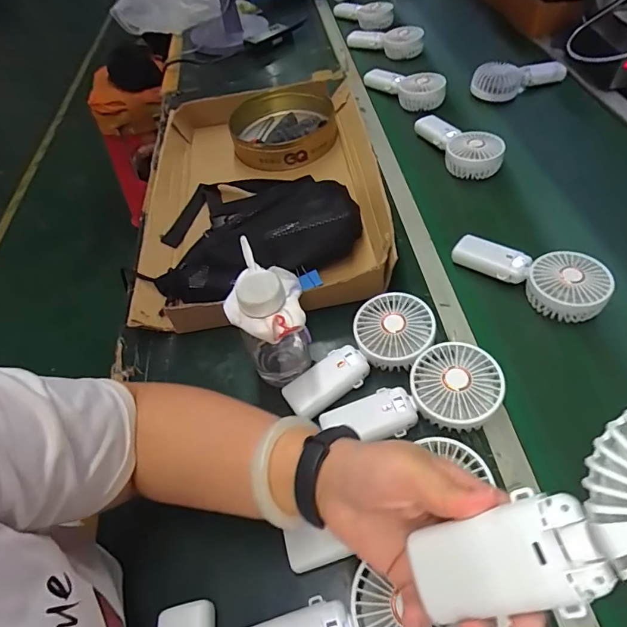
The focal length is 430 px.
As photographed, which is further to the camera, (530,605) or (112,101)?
(112,101)

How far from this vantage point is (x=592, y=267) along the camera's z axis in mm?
498

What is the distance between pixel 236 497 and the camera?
32.8 centimetres

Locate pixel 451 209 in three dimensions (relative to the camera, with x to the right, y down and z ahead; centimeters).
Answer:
(25.4, -19.0, 78.9)

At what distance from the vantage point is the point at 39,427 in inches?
10.21

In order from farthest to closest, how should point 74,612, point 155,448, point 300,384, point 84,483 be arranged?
point 300,384
point 155,448
point 84,483
point 74,612

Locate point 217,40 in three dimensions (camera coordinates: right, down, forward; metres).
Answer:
(-0.227, -0.647, 1.018)

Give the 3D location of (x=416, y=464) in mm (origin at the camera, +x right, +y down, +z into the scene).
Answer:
(59, 86, 249)

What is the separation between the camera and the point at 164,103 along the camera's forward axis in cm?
91.5

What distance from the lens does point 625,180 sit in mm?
759

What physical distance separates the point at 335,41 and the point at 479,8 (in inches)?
18.15

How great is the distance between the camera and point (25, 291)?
1391 mm

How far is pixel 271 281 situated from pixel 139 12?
3.443 ft

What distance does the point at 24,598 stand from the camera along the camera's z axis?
0.219 metres

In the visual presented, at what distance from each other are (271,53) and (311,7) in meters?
0.168

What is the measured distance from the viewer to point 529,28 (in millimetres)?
978

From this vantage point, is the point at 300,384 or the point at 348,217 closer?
the point at 300,384

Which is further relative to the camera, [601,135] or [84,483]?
[601,135]

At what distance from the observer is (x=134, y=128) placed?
1.321 meters

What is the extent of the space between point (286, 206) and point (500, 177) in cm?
40.6

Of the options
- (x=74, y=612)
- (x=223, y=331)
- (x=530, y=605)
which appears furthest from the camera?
(x=223, y=331)

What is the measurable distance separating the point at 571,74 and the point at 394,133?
370 millimetres

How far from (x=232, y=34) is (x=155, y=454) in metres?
1.010
